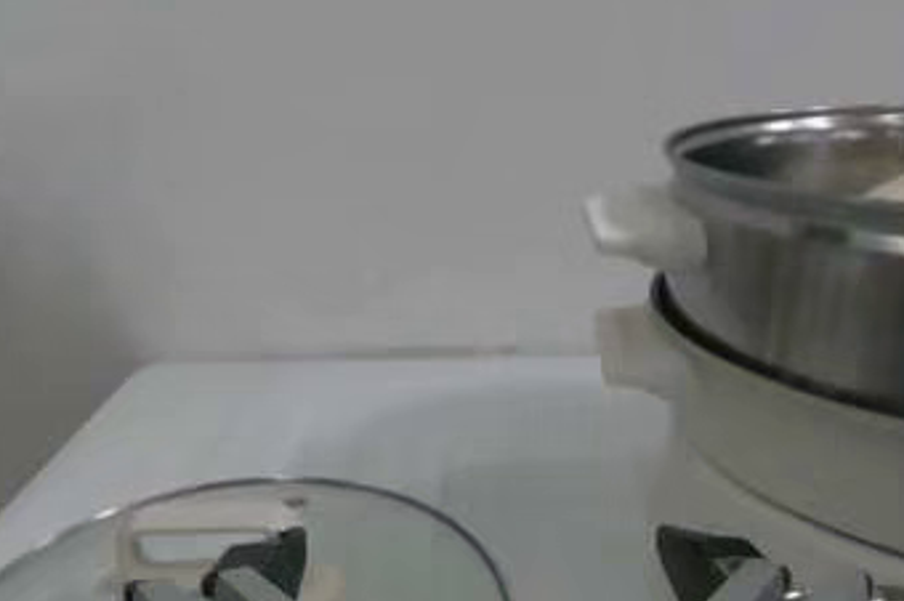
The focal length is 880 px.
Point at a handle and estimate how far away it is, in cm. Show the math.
Pixel: (639, 222)
Opposite edges: (588, 228), (703, 228)
Apparent span = 703 - 588 = 115 px
Actual span: about 4.8 cm
Distance = focal length * actual span / apparent span = 880 * 4.8 / 115 = 36.7 cm
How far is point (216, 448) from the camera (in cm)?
61.4
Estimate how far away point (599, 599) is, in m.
0.447
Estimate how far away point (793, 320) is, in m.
0.318
